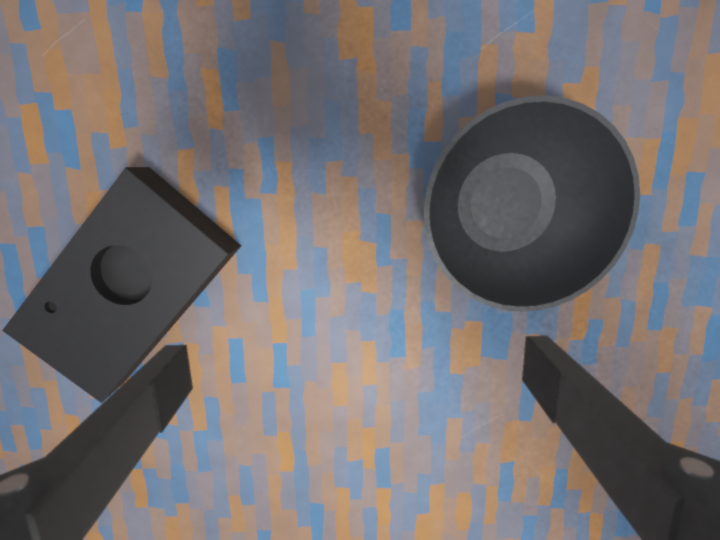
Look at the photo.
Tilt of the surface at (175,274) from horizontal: 0 degrees
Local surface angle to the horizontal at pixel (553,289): 73 degrees
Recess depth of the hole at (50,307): 3 mm
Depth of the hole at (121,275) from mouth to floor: 11 mm
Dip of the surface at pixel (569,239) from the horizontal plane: 50 degrees
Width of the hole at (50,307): 8 mm
